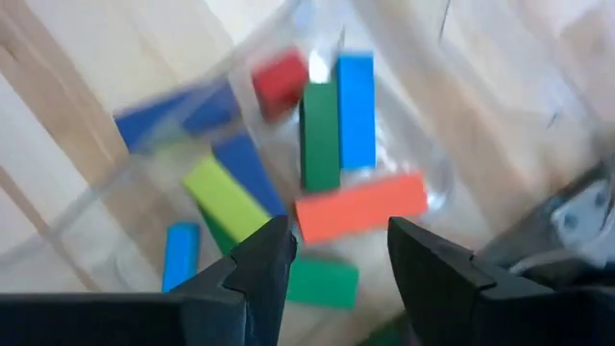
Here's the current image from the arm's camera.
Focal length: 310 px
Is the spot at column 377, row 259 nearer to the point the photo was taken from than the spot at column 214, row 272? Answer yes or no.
No

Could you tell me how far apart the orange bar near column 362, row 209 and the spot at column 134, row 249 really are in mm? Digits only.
161

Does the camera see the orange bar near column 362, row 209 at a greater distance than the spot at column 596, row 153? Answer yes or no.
No

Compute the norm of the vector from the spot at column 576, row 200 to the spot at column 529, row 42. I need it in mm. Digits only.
126

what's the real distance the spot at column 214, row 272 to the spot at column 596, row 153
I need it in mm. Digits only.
321

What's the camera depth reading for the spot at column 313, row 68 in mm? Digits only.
224

